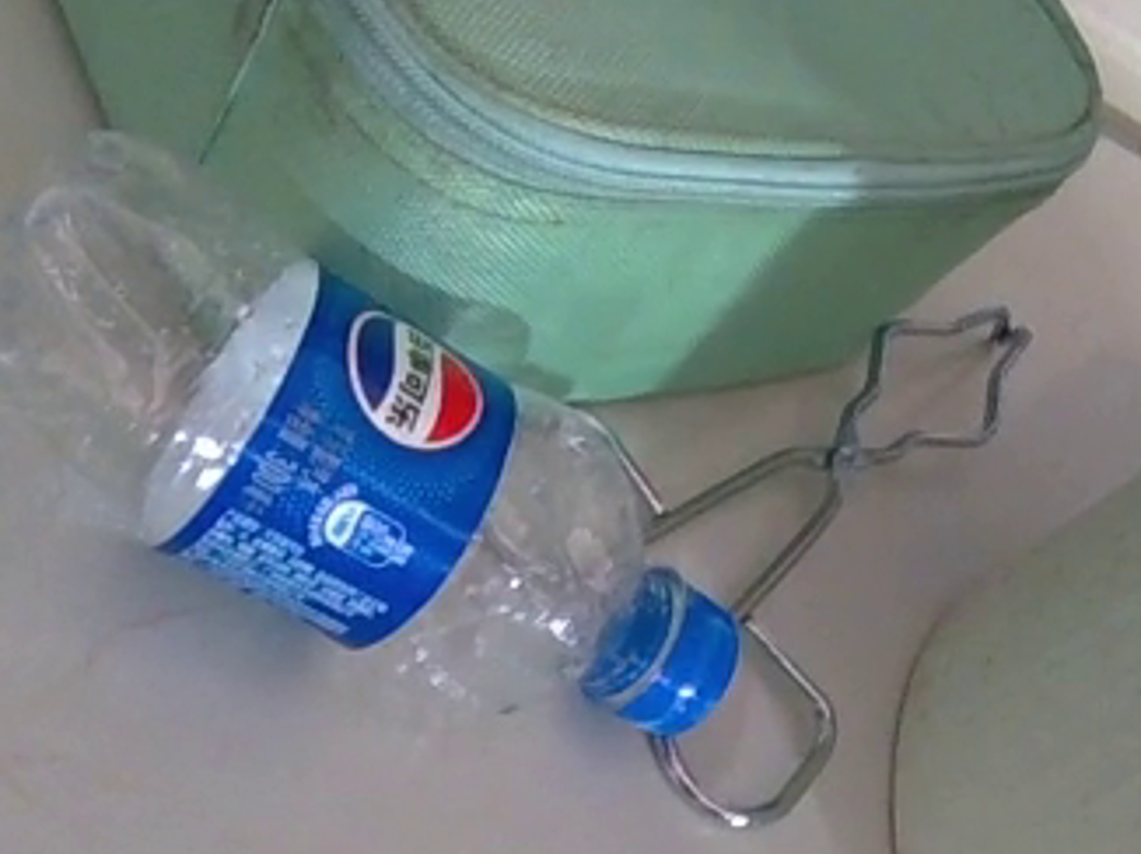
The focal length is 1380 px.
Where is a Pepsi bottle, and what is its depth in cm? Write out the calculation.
Pixel: (278, 435)
Edges: (274, 604), (437, 343)
Span in pixels = √((437 − 274)² + (604 − 343)²) = 308 px
True span ≈ 5.2 cm
Distance from the camera = focal length × true span ÷ span in pixels = 1380 × 5.2 ÷ 308 = 23.3 cm
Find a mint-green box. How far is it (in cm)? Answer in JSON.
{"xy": [614, 33], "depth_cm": 24.7}
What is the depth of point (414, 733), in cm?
26.6
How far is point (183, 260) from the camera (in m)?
0.210
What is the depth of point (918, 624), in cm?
36.1
